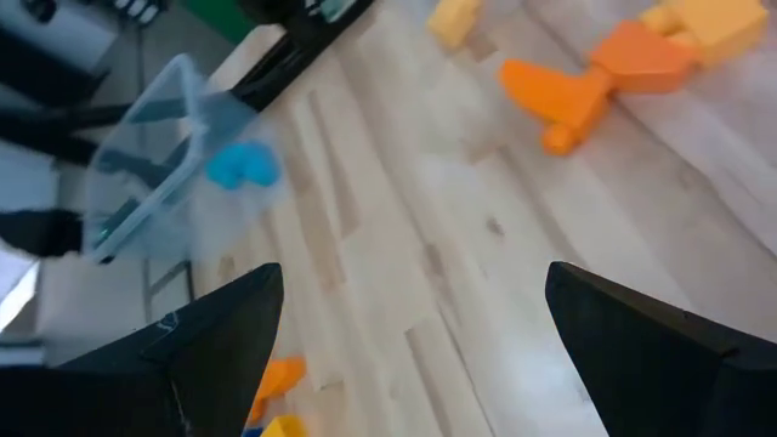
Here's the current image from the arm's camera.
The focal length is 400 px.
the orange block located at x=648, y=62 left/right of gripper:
right
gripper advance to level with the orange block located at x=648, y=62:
218 millimeters
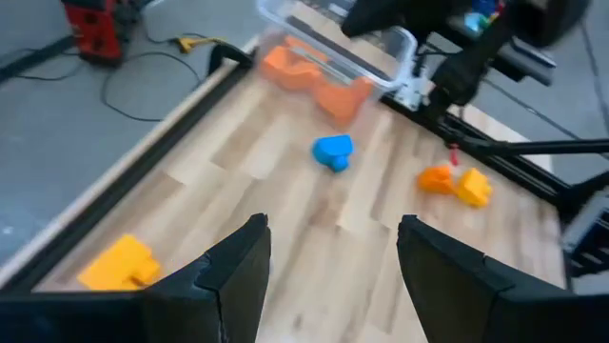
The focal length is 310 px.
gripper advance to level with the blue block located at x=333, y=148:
408 millimeters
